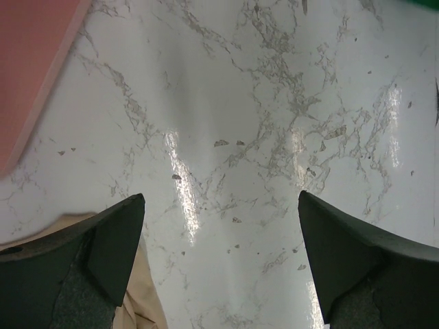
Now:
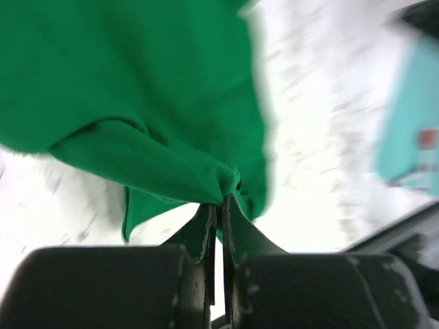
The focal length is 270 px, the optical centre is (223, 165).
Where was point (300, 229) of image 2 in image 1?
out of view
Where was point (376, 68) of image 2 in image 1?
out of view
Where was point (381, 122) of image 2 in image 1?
out of view
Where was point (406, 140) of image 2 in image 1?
out of view
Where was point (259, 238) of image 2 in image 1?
on the gripper
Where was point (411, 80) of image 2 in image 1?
out of view
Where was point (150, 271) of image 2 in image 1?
on the gripper
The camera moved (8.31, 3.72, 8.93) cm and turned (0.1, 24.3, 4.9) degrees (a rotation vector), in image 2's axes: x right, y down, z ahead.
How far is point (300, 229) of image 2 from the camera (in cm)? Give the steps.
Match in image 1: out of view, so can't triangulate
Depth by eye: about 37.3 cm
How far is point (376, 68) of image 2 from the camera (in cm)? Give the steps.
Match in image 1: out of view, so can't triangulate
Depth by eye: about 38.0 cm
